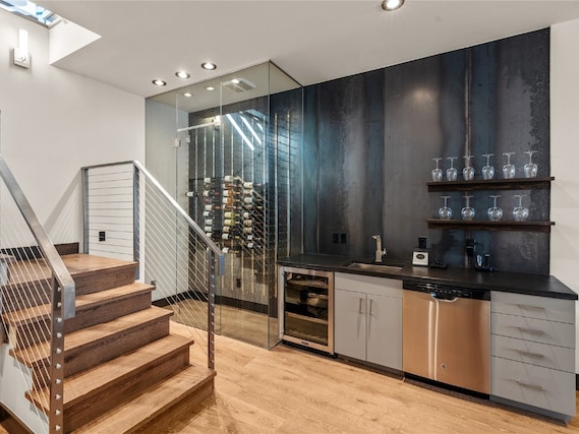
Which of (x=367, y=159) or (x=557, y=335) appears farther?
(x=367, y=159)

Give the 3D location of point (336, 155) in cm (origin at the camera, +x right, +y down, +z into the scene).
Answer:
(54, -73, 361)

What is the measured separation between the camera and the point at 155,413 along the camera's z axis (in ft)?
6.30

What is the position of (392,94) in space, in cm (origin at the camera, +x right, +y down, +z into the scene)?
(108, -130, 325)

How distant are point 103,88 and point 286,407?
3959 millimetres

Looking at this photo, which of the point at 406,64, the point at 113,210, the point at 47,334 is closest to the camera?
the point at 47,334

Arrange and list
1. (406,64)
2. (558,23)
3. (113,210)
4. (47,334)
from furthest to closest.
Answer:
(113,210) > (406,64) > (558,23) > (47,334)

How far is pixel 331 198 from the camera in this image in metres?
3.63

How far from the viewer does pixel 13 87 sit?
2.87 metres

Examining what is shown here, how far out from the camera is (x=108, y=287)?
2.60 m

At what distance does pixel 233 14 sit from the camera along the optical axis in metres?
2.33

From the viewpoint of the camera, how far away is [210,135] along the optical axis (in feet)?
12.2

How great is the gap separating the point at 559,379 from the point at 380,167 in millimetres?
2207

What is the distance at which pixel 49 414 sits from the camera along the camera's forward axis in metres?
1.55

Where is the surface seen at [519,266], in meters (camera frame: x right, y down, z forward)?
(1.98, 0.43, 2.69)

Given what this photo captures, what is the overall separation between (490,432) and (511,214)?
5.56ft

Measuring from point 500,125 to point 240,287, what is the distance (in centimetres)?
303

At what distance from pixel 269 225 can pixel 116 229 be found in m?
1.94

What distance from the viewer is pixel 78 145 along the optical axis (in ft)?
11.2

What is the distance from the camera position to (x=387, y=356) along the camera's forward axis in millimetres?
2697

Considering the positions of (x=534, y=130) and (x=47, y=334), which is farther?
(x=534, y=130)

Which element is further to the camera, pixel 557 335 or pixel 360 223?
pixel 360 223

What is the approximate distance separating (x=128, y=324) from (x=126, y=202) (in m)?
1.89
